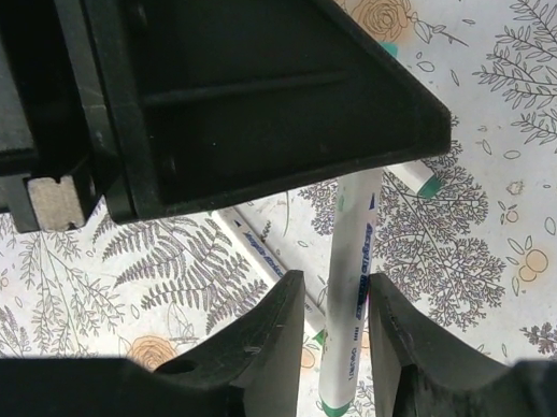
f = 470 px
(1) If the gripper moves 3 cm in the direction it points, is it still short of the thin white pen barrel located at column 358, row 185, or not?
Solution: nope
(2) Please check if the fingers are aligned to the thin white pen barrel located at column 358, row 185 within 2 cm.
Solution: nope
